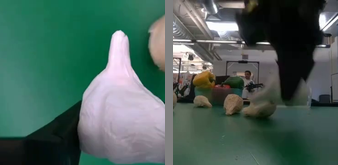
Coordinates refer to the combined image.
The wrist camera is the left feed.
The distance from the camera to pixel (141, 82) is 12 centimeters.
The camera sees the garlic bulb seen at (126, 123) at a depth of 7 centimeters.
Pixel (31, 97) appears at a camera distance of 15 centimeters.
